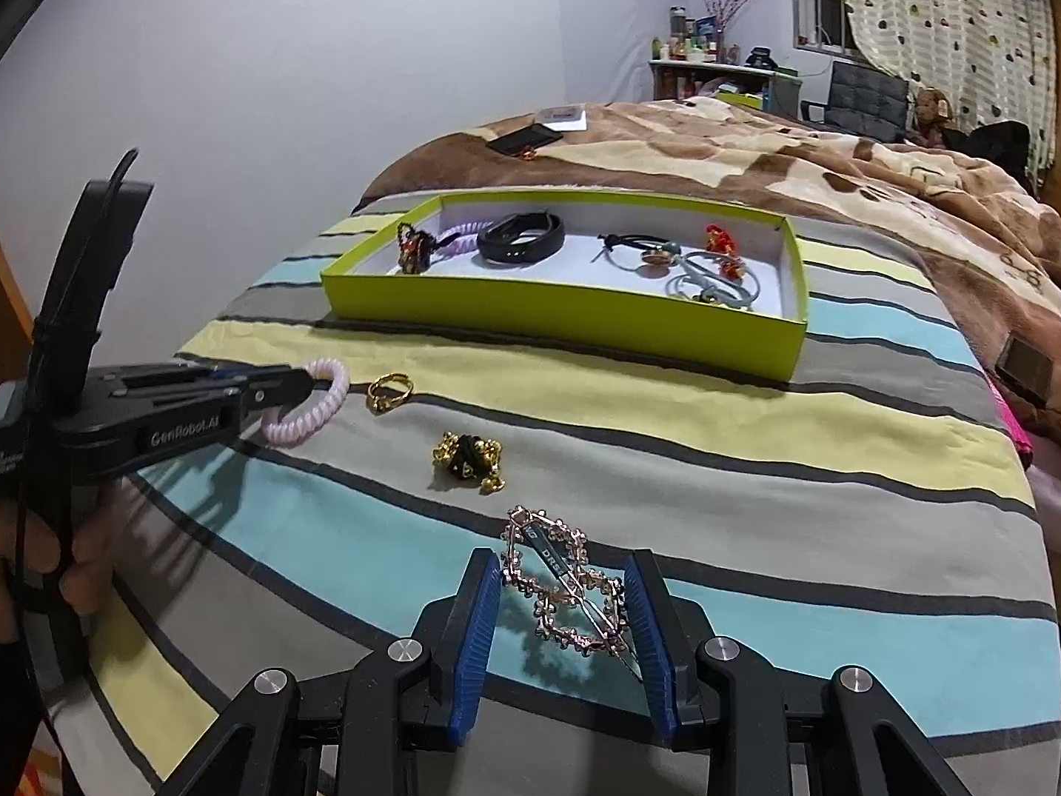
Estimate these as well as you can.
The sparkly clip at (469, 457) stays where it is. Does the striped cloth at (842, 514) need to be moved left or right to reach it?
left
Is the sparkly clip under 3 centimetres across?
yep
